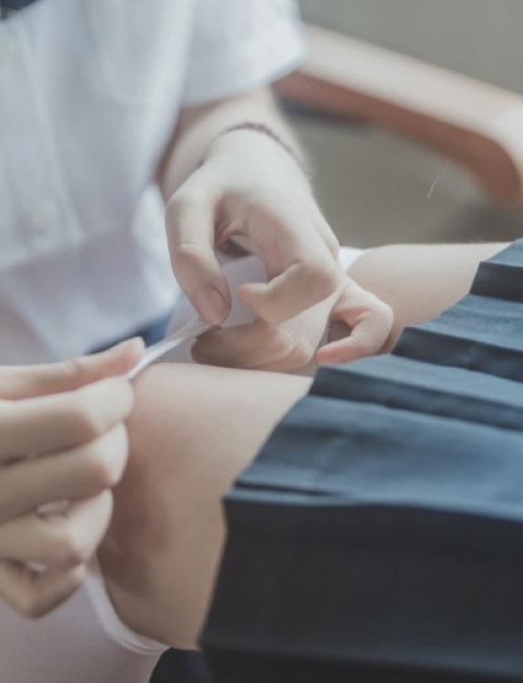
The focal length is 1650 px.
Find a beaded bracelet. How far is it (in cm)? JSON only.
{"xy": [270, 135], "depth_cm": 99.3}
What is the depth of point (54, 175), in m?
1.05
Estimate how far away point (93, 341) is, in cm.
105.8
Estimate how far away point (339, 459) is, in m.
0.71
